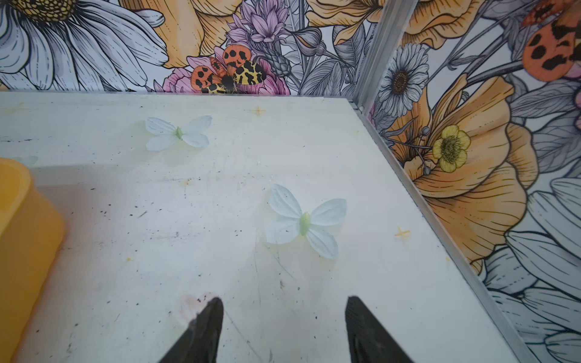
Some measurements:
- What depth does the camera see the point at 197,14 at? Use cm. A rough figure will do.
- 34 cm
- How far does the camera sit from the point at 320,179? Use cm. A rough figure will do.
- 29 cm
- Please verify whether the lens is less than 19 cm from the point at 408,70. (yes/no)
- no
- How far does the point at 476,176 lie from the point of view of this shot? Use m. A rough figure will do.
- 0.28 m
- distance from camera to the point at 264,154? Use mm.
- 313 mm
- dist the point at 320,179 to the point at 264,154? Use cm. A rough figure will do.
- 9 cm
